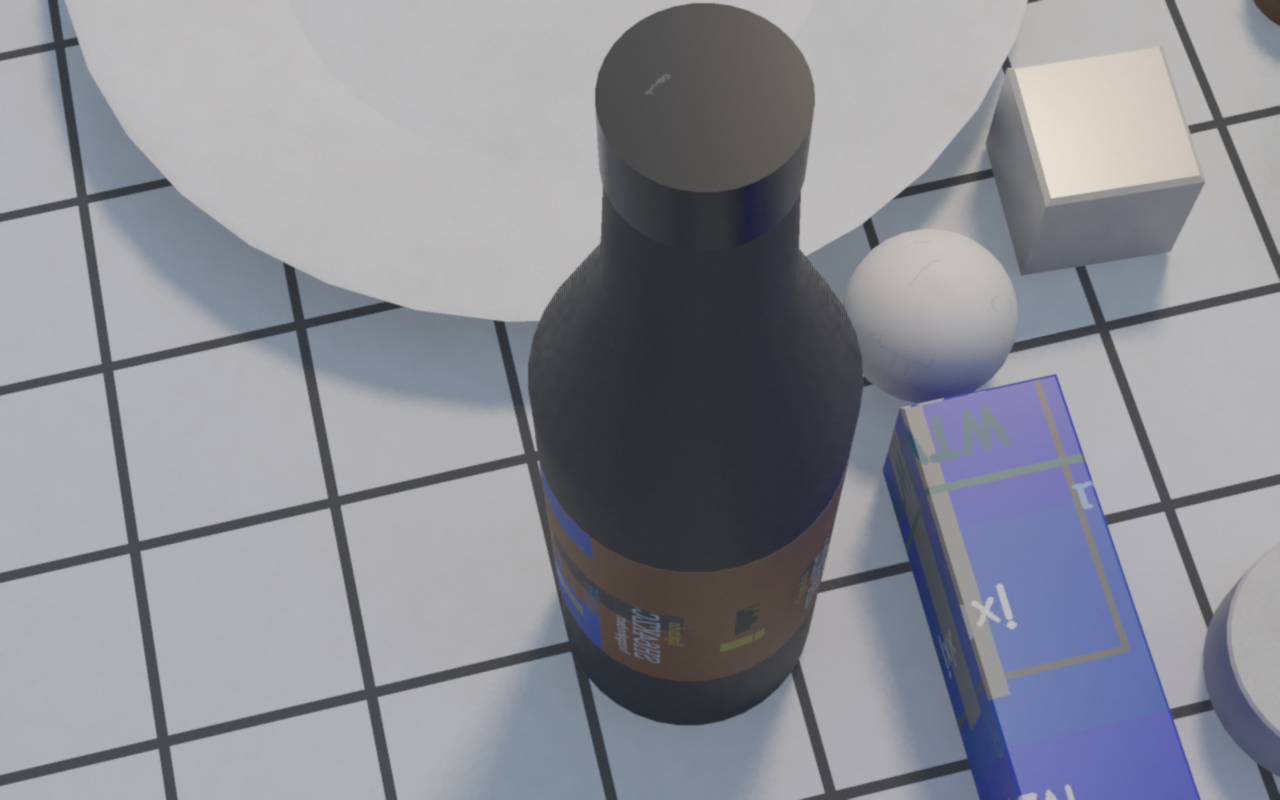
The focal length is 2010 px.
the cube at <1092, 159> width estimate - 5.3cm
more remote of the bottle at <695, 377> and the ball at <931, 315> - The ball
